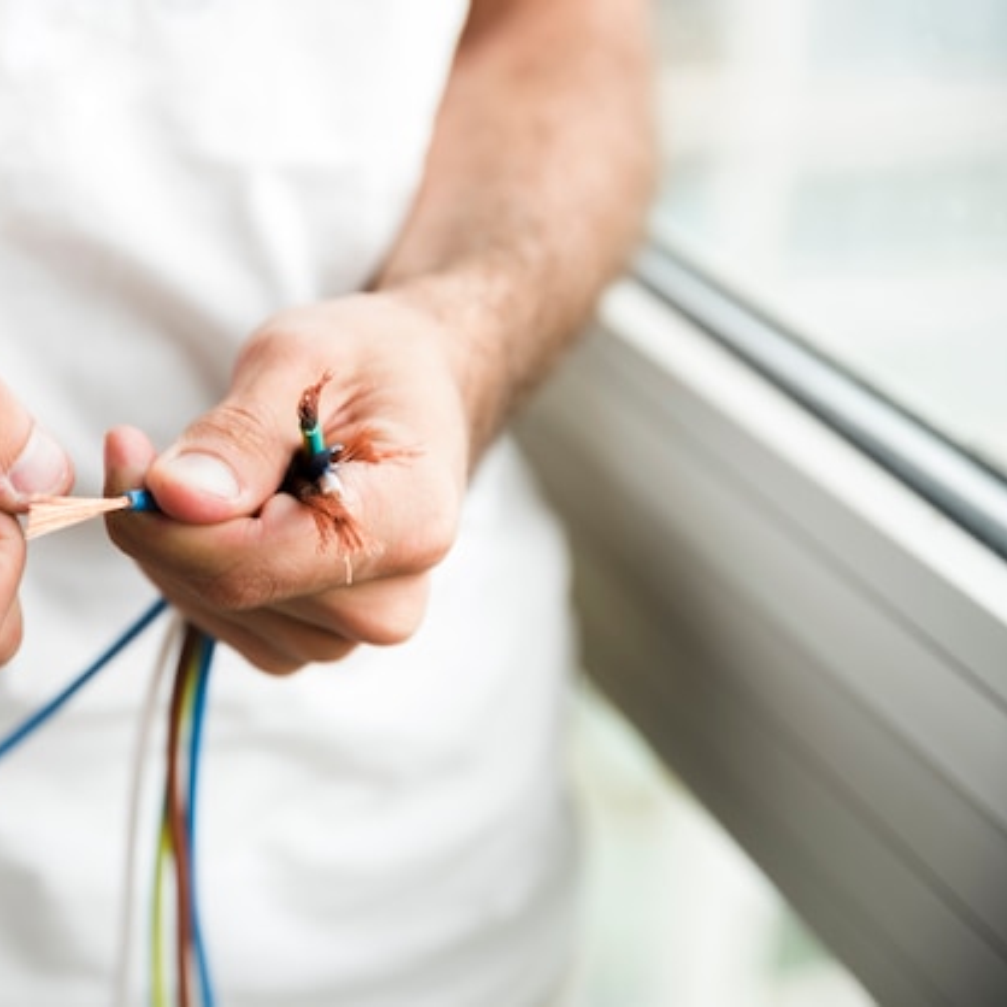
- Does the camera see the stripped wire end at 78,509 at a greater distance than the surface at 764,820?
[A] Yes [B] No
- [B] No
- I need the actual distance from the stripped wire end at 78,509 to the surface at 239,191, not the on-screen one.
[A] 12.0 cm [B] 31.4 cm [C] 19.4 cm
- [C] 19.4 cm
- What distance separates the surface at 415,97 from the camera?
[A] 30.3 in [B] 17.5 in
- [A] 30.3 in
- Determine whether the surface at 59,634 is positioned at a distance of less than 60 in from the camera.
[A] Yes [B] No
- [A] Yes
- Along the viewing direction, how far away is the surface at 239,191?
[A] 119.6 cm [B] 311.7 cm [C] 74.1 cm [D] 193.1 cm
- [C] 74.1 cm
